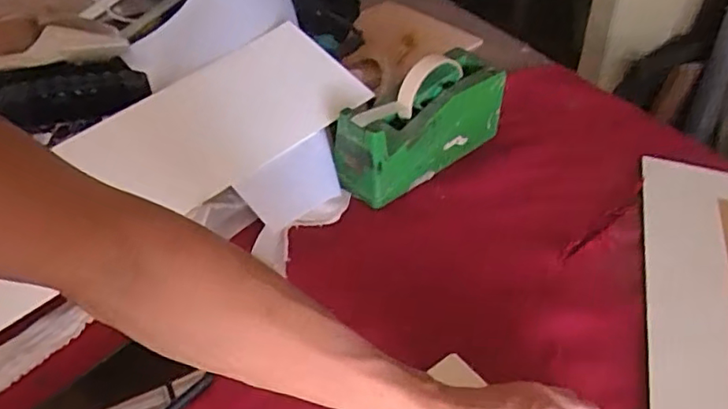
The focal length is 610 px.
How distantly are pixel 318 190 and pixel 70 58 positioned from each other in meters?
0.398

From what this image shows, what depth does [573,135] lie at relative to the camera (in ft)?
2.411

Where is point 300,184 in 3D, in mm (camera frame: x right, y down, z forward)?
(-65, -21, 622)

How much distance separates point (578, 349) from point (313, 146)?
0.328m

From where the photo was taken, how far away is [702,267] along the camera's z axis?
56.3cm

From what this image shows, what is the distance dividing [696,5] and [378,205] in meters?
1.119

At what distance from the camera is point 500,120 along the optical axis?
2.521ft

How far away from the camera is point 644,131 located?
726mm

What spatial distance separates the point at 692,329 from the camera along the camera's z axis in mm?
512

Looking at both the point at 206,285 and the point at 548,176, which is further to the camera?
the point at 548,176

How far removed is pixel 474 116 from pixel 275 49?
0.246 meters

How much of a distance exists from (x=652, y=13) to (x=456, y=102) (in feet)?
3.286

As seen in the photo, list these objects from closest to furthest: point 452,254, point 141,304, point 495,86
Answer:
point 141,304
point 452,254
point 495,86

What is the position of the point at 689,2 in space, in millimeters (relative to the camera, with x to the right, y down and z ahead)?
(738, -458, 1366)

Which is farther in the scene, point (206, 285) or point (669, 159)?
point (669, 159)

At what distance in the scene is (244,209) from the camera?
0.617 meters

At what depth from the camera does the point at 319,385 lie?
379 millimetres

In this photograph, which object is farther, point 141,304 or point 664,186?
point 664,186

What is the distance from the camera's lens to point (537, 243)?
60.7cm

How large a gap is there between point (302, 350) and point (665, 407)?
29.7 centimetres

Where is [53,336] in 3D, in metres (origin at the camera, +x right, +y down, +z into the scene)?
(-0.271, 0.115, 0.533)

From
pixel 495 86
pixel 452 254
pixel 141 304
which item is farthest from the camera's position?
pixel 495 86

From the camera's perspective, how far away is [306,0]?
3.051 feet
